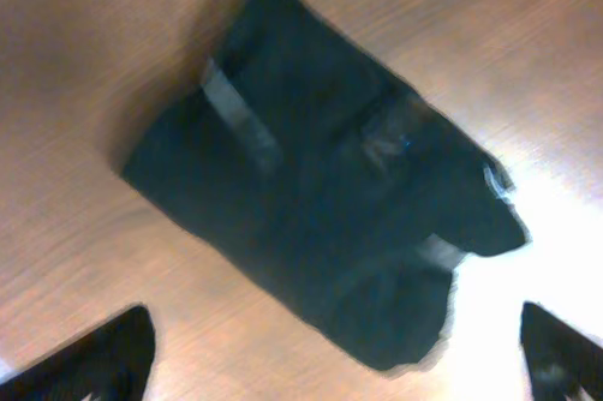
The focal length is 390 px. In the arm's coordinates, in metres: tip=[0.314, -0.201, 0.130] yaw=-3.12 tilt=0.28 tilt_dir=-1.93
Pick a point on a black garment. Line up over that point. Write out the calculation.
Black garment: pixel (302, 162)
Where the gripper would land: (296, 213)
Offset right in the picture ≈ 0.004 m
Offset up in the picture ≈ 0.026 m
Picture right, in the arm's axes = (cos(yaw), sin(yaw)) = (cos(-3.12), sin(-3.12)) = (-1.000, -0.022)
Picture up, in the arm's axes = (-sin(yaw), cos(yaw)) = (0.022, -1.000)
Move = offset right × picture right + offset up × picture up = 0.004 × (-1.000, -0.022) + 0.026 × (0.022, -1.000) = (-0.003, -0.026) m
Goal = tip + move = (0.314, -0.201) + (-0.003, -0.026) = (0.311, -0.227) m
Length of the move = √((-0.003)² + (-0.026)²) = 0.026 m
Lined up to begin with (within 0.02 m)? 0.026 ≥ 0.02, so no
